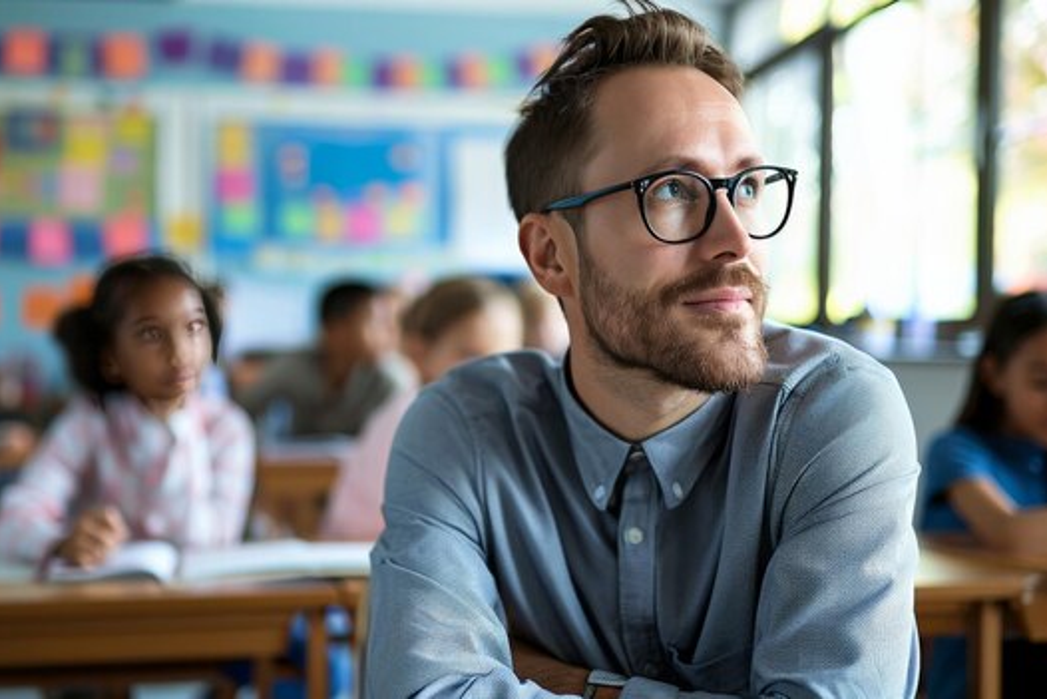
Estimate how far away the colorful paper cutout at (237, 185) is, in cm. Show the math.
Endpoints: (215, 186), (254, 186)
Real size ≈ 19.3 cm
Apparent size = 254 - 215 = 39 px
Focal length ≈ 1250 px
Depth = focal length * real size / apparent size = 1250 * 19.3 / 39 = 618.6 cm
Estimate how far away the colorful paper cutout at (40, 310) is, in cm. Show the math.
Endpoints: (42, 285), (42, 329)
Real size ≈ 21.6 cm
Apparent size = 329 - 285 = 44 px
Depth = focal length * real size / apparent size = 1250 * 21.6 / 44 = 613.6 cm
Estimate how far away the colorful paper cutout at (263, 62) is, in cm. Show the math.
Endpoints: (240, 62), (281, 62)
Real size ≈ 20.7 cm
Apparent size = 281 - 240 = 41 px
Depth = focal length * real size / apparent size = 1250 * 20.7 / 41 = 631.1 cm
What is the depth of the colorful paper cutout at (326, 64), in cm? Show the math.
Endpoints: (326, 48), (326, 85)
Real size ≈ 18.9 cm
Apparent size = 85 - 48 = 37 px
Depth = focal length * real size / apparent size = 1250 * 18.9 / 37 = 638.5 cm
